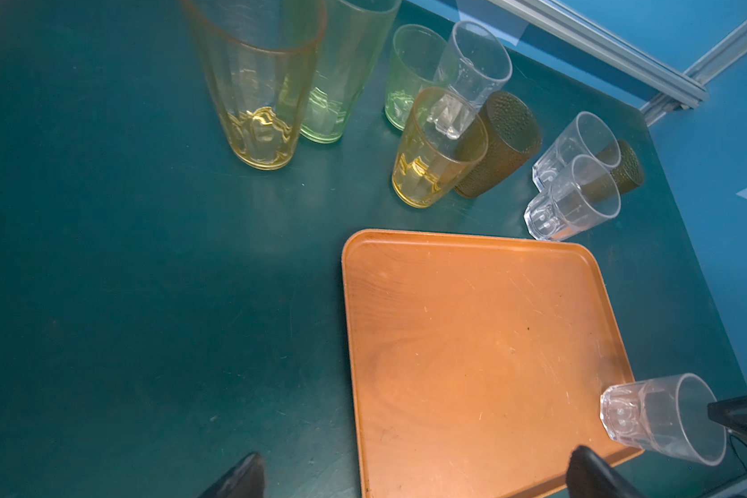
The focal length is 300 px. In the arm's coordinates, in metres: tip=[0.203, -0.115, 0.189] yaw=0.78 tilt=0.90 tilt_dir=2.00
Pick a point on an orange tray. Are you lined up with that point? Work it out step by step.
Orange tray: pixel (489, 356)
Where the gripper would land if it went straight down: (324, 433)
Error right in the image ≈ 0.169 m
Error up in the image ≈ 0.066 m
Image right, in the arm's axes = (cos(yaw), sin(yaw)) = (cos(0.78), sin(0.78)) = (0.711, 0.703)
Image up, in the arm's axes = (-sin(yaw), cos(yaw)) = (-0.703, 0.711)
Move = error right × image right + error up × image up = 0.169 × (0.711, 0.703) + 0.066 × (-0.703, 0.711) = (0.074, 0.166) m
New position = tip + move = (0.203, -0.115) + (0.074, 0.166) = (0.277, 0.051) m
Distance to move = √(0.074² + 0.166²) = 0.182 m
Lined up (within 0.02 m)? 0.182 ≥ 0.02, so no
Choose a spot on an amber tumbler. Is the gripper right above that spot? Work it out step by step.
Amber tumbler: pixel (513, 126)
Where the gripper would land if it went straight down: (324, 433)
Error right in the image ≈ 0.151 m
Error up in the image ≈ 0.275 m
Image right, in the arm's axes = (cos(yaw), sin(yaw)) = (cos(0.78), sin(0.78)) = (0.711, 0.703)
Image up, in the arm's axes = (-sin(yaw), cos(yaw)) = (-0.703, 0.711)
Move = error right × image right + error up × image up = 0.151 × (0.711, 0.703) + 0.275 × (-0.703, 0.711) = (-0.086, 0.302) m
New position = tip + move = (0.203, -0.115) + (-0.086, 0.302) = (0.117, 0.187) m
Distance to move = √((-0.086)² + 0.302²) = 0.314 m
Lined up (within 0.02 m)? 0.314 ≥ 0.02, so no
